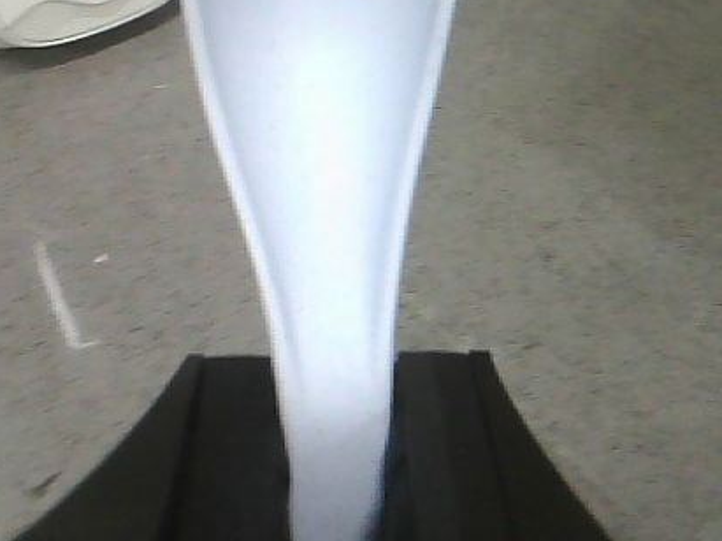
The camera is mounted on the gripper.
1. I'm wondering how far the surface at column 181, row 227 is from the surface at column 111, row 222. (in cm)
3.9
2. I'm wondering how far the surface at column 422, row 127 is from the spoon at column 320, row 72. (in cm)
1.4
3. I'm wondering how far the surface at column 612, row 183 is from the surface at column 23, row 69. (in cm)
37.9
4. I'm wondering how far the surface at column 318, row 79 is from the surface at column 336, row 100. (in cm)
0.4
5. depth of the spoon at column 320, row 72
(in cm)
10.6
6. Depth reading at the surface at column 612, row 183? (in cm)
53.7
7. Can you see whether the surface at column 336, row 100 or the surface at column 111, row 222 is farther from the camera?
surface at column 111, row 222
